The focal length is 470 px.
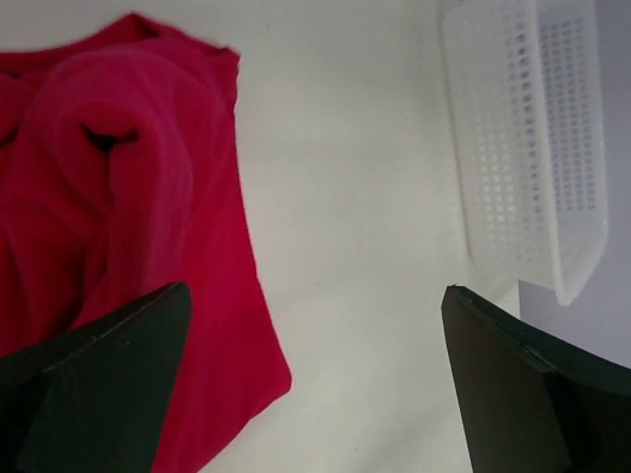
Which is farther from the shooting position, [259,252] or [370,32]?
[370,32]

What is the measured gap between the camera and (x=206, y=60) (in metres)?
0.24

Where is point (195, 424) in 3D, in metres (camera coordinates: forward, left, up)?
(0.225, 0.057, -0.090)

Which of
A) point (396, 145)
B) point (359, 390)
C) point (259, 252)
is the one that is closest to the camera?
point (259, 252)

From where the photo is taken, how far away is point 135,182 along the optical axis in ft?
0.42

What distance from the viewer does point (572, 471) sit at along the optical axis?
0.07 m

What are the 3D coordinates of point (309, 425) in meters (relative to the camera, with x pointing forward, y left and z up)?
(0.327, 0.004, -0.133)

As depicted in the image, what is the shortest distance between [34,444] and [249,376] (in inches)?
7.47

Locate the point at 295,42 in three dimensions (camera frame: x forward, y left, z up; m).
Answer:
(0.321, 0.014, 0.133)

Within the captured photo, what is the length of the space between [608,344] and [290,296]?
1.806 feet

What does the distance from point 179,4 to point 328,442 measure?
0.30 metres

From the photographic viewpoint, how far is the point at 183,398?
21.8 centimetres

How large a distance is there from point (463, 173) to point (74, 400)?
18.65 inches

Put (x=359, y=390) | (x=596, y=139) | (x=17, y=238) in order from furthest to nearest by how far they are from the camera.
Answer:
(x=596, y=139)
(x=359, y=390)
(x=17, y=238)

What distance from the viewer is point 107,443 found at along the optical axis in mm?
98

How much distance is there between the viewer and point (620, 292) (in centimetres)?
62.0

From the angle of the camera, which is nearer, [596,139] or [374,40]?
[374,40]

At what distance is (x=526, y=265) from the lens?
463 millimetres

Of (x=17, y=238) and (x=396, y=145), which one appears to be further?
(x=396, y=145)

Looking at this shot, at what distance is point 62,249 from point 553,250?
0.41 m

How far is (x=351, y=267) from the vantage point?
365 millimetres

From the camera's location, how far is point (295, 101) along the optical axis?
1.055 ft

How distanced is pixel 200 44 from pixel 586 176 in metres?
0.56
